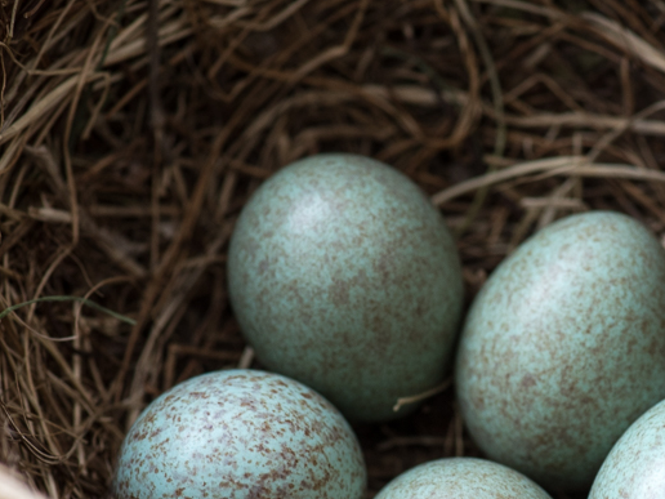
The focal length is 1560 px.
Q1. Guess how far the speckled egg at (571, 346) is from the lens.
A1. 0.149 meters

